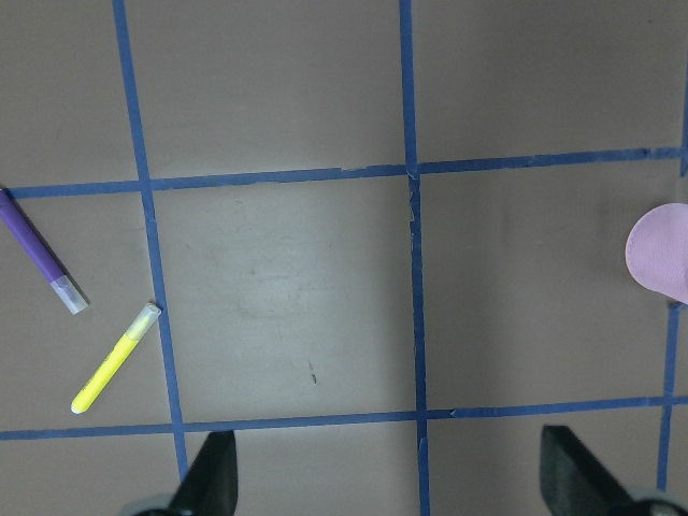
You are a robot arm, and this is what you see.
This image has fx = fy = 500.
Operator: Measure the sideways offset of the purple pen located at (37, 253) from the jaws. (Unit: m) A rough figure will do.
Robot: 0.30 metres left
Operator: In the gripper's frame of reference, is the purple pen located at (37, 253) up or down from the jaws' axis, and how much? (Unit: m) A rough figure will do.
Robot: 0.03 metres up
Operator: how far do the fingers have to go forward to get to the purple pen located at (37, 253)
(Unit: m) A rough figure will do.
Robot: around 0.30 metres
